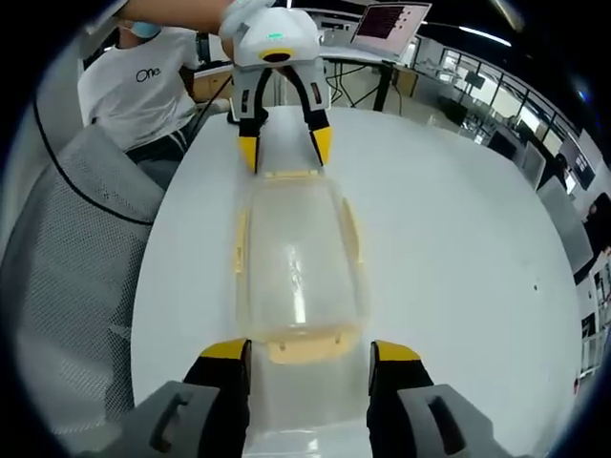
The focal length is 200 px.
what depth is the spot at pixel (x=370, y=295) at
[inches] About 6.7 in
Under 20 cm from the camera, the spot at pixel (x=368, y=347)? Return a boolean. True
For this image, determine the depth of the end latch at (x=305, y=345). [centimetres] About 13.6 cm
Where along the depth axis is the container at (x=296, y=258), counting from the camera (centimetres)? About 18.4 cm
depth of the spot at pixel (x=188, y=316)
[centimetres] About 14.8 cm
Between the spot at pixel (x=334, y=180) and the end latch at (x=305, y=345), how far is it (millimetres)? About 192 mm
